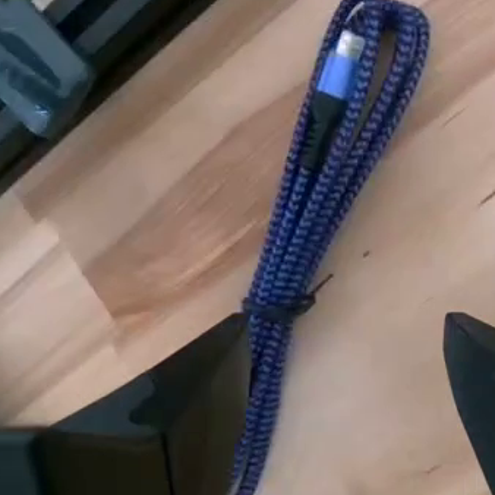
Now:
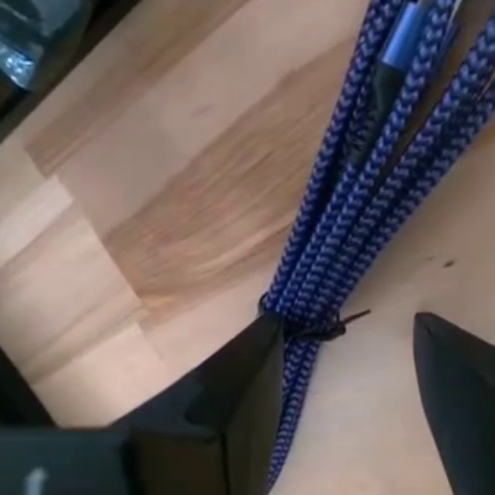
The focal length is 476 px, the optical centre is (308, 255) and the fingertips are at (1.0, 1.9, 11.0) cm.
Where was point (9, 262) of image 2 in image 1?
out of view
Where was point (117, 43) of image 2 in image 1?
[108, 110]
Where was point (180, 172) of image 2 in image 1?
[151, 207]
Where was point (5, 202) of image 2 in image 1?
out of view
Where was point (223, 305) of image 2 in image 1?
[188, 314]
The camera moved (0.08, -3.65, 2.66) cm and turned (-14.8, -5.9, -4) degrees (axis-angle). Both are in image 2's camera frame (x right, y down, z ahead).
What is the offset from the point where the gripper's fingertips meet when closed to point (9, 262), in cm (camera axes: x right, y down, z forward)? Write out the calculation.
Match in image 1: out of view, so can't triangulate
Estimated depth ≈ 14.7 cm
Right of the camera = (x − centre x) × depth ÷ focal length = (9 − 308) × 14.7 ÷ 476 = -9.2 cm
Down from the camera = (y − centre y) × depth ÷ focal length = (262 − 255) × 14.7 ÷ 476 = 0.2 cm
Offset = (right, down, depth) − fingertips = (-9.2, 0.2, 14.7) − (1.0, 1.9, 11.0) = (-10.2, -1.7, 3.7) cm
Between the fingers? no
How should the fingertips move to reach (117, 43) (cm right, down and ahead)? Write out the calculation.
Match in image 1: (108, 110)
Lens distortion: small
Corrected for the turn = (108, 110) rotated by (14.8, 5.9, 4) degrees = (159, -44)
Parallax in y = -44 − 43 = -87 px
Pixels from centre = -44 − 255 = -299 px
Depth = (focal length × move down − pixels from centre × move ahead) ÷ parallax = (476 × (-3.65) − (-299) × 2.66) ÷ (-87) = (-1737.4 − (-795.34)) ÷ (-87) = -942.06 ÷ (-87) = 10.8 cm
Right of the camera = (x − centre x) × depth ÷ focal length = (117 − 308) × 10.8 ÷ 476 = -4.3 cm
Down from the camera = (y − centre y) × depth ÷ focal length = (43 − 255) × 10.8 ÷ 476 = -4.8 cm
Offset = (right, down, depth) − fingertips = (-4.3, -4.8, 10.8) − (1.0, 1.9, 11.0) = (-5.3, -6.7, -0.2) cm
Between the fingers? no
